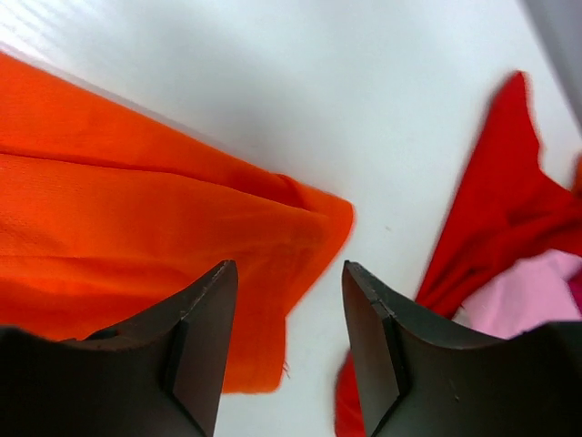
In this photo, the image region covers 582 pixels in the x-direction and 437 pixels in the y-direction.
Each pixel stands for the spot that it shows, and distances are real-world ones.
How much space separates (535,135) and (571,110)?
0.169 ft

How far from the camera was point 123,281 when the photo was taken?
17.9 cm

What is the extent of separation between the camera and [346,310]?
0.136 m

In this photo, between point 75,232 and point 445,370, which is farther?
point 75,232

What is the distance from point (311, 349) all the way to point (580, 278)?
211mm

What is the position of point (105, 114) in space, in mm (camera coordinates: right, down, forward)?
(-78, -44, 151)

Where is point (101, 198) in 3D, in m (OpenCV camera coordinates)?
(-0.084, -0.009, 0.160)

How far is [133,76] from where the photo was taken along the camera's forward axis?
6.07 inches

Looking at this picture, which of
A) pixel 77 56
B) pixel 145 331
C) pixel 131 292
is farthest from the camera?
pixel 131 292

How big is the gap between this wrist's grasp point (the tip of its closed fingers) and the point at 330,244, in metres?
0.070

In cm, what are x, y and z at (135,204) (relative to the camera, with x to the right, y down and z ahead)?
(-7.2, -0.6, 16.8)

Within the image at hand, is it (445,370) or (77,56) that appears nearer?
(445,370)

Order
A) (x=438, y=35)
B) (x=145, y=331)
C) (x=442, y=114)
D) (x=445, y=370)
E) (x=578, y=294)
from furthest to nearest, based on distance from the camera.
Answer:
(x=578, y=294), (x=442, y=114), (x=438, y=35), (x=145, y=331), (x=445, y=370)

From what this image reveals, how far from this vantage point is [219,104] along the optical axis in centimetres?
17.4

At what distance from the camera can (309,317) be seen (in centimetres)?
25.7

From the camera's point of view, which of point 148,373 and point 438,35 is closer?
point 148,373

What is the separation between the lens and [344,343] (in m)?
0.285

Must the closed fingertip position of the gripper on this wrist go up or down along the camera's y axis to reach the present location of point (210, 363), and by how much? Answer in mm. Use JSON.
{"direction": "down", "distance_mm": 21}

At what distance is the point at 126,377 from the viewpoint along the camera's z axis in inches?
2.11

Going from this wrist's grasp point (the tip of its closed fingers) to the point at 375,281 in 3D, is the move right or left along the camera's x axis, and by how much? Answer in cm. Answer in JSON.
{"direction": "right", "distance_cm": 2.7}

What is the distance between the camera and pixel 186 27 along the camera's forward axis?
15.5cm

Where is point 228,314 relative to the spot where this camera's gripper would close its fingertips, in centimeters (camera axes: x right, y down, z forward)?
(-2.2, 1.5, -1.8)

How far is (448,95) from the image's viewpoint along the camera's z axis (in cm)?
23.0

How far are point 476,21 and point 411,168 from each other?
0.096 meters

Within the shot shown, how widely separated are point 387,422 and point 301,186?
0.139 metres

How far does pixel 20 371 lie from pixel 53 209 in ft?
0.448

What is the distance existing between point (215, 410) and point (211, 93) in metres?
0.134
